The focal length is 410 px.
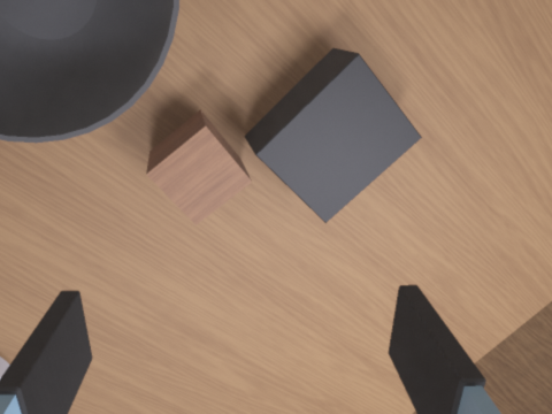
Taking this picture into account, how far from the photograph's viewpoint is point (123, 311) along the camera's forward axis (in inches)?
13.78

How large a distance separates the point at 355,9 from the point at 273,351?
12.24 inches

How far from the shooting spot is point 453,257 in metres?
0.41

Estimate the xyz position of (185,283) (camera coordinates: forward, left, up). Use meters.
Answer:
(0.353, 0.079, -0.067)

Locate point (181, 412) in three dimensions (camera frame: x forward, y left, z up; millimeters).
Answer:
(417, 98, -212)

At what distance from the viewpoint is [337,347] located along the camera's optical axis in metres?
0.43

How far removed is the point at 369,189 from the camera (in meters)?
0.35

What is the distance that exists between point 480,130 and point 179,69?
249mm

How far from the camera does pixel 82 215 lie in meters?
0.30

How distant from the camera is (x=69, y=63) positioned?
25.2 cm

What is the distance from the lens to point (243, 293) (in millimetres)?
371

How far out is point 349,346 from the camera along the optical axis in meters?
0.43

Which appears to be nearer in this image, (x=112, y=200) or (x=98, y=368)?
(x=112, y=200)

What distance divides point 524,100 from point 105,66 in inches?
12.87

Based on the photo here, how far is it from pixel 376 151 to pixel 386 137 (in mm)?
11
